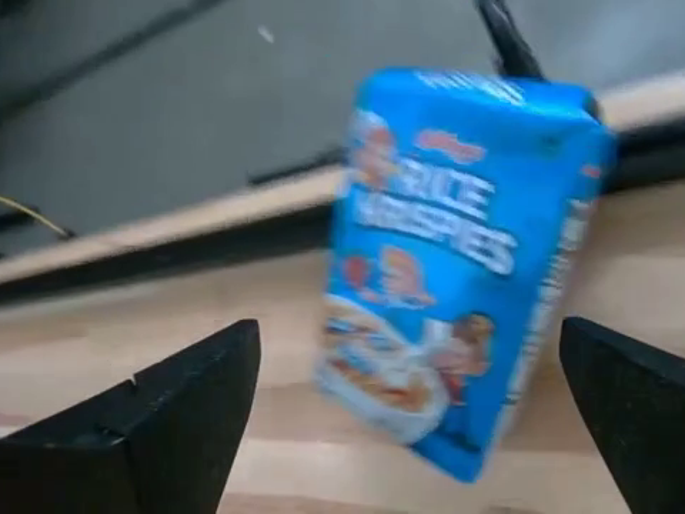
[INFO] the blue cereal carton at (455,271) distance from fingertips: 4.5 cm
